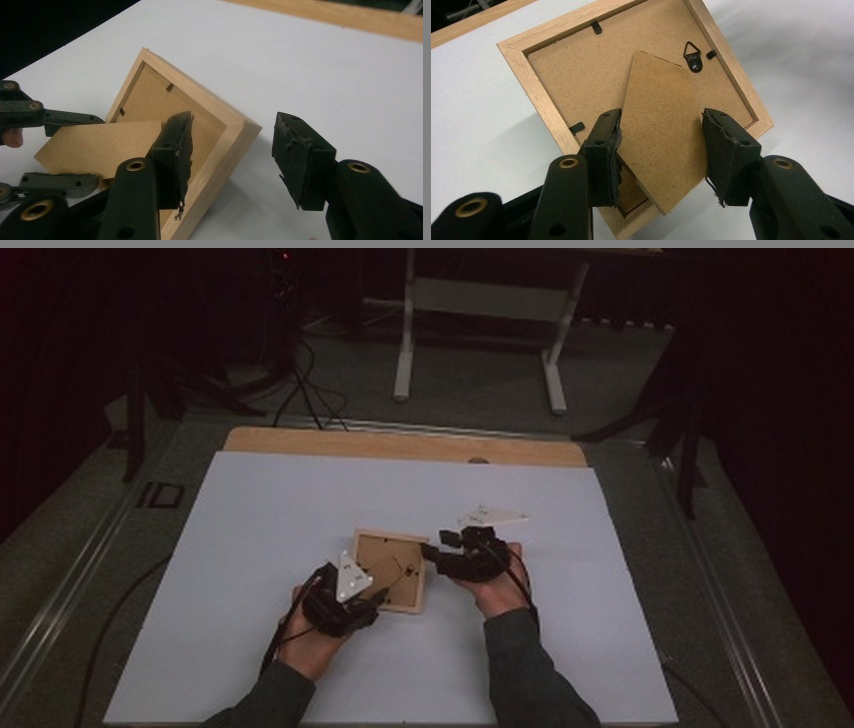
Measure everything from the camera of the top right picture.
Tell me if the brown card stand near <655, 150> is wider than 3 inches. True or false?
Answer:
false
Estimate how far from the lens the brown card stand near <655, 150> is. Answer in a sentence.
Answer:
The camera is 3.3 inches from the brown card stand near <655, 150>.
